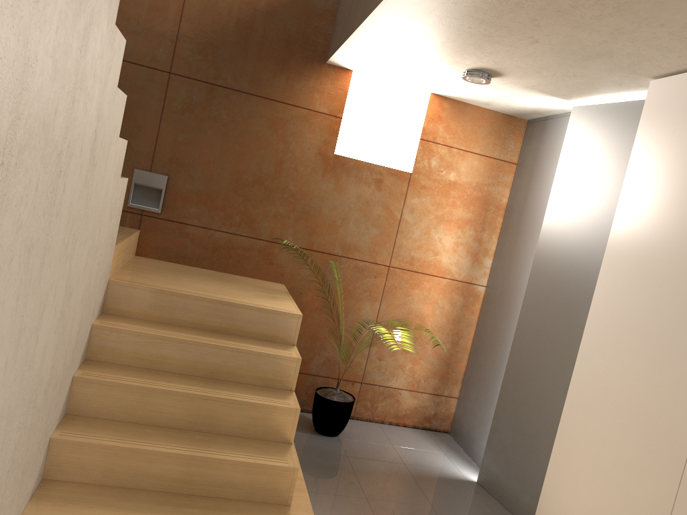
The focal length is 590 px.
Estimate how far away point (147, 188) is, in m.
4.03
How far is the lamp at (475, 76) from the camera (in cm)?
358.3
